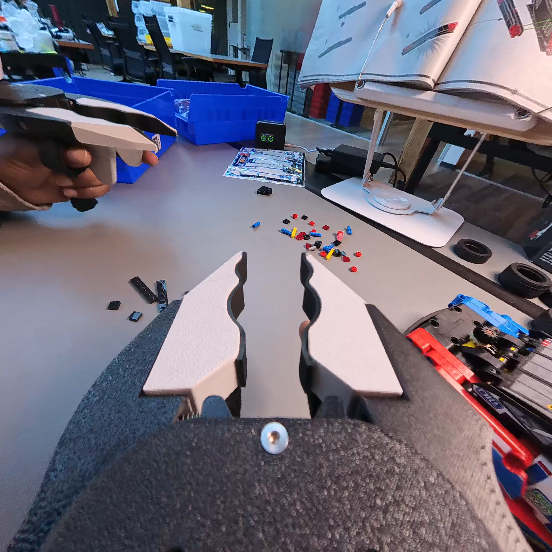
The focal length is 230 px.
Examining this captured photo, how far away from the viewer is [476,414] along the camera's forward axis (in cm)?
12.5

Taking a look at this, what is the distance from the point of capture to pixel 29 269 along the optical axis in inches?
9.24

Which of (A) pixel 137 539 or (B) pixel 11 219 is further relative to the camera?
(B) pixel 11 219

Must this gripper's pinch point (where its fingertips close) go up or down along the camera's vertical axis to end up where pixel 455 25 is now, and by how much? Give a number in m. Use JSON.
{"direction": "up", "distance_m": 0.258}

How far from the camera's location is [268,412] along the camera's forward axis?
0.16 m

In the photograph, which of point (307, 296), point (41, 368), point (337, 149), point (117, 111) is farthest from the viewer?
point (337, 149)

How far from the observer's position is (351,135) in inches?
153.52

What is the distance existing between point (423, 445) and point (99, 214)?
1.317ft

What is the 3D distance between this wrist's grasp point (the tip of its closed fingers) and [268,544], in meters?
0.13

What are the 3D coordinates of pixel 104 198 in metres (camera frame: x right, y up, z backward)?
(-0.258, 0.116, -0.349)

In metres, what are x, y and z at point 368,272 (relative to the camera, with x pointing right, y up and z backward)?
(0.114, 0.004, -0.285)

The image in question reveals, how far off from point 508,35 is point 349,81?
16.9 centimetres

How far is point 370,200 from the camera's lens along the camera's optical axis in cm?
42.1

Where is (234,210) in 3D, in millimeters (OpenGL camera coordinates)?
(-65, 103, -362)

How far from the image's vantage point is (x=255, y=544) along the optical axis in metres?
0.04

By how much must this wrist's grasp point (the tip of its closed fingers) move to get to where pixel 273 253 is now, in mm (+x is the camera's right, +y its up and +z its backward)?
(-3, 14, -141)

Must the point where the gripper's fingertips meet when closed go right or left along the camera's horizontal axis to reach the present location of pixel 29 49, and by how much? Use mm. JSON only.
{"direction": "left", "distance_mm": 1781}

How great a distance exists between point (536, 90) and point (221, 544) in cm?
40.3

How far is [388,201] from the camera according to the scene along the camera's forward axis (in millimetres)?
417

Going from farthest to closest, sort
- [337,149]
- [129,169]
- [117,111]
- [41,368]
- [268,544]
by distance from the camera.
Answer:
[337,149] > [129,169] > [117,111] > [41,368] > [268,544]

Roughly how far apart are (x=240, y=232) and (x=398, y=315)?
21.8 cm

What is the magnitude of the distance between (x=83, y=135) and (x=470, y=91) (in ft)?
1.29

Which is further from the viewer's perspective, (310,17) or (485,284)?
(310,17)

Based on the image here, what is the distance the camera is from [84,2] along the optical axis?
476.6 cm

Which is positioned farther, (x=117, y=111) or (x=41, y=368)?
(x=117, y=111)

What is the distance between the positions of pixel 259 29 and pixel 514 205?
5500 mm

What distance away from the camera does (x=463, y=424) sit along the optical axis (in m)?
0.06
